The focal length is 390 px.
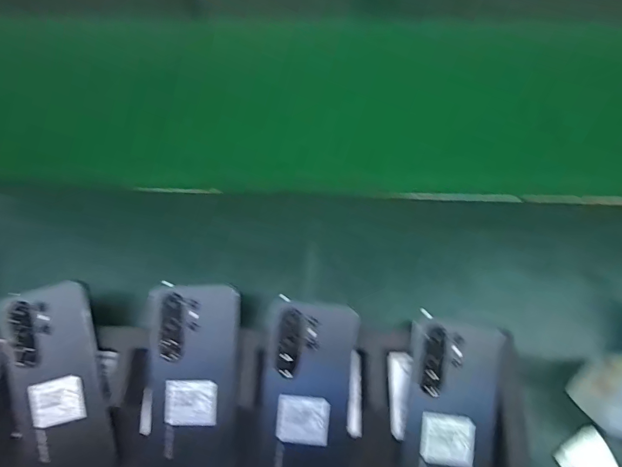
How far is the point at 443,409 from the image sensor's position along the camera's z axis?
0.327 metres

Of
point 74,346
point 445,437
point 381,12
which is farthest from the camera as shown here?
point 381,12

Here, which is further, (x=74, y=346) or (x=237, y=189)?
(x=237, y=189)

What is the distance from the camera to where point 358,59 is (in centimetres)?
71.9

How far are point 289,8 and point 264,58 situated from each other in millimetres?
86

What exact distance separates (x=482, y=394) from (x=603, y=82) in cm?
51.1

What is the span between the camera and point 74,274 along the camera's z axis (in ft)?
1.873

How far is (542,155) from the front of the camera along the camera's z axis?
626mm

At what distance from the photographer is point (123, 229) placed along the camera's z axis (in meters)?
0.621

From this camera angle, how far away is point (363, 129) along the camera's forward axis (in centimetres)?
75.3

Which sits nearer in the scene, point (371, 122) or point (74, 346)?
point (74, 346)

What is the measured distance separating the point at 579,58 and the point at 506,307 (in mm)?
449

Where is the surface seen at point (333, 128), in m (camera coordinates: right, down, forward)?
(0.043, -0.196, 0.752)

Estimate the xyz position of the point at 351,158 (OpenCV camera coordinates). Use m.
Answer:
(0.079, -0.143, 0.765)

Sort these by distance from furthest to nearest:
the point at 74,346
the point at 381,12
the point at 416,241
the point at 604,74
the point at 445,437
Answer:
1. the point at 381,12
2. the point at 604,74
3. the point at 416,241
4. the point at 74,346
5. the point at 445,437

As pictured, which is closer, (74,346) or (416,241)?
(74,346)

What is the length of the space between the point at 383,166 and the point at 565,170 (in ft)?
0.992

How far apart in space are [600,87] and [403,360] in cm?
51.5

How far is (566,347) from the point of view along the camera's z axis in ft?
1.176

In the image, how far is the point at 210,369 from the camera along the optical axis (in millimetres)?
348

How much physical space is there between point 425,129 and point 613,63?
0.283 metres

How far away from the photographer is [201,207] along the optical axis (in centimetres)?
70.9

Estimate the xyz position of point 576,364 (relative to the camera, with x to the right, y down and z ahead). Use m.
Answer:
(0.254, 0.125, 0.357)
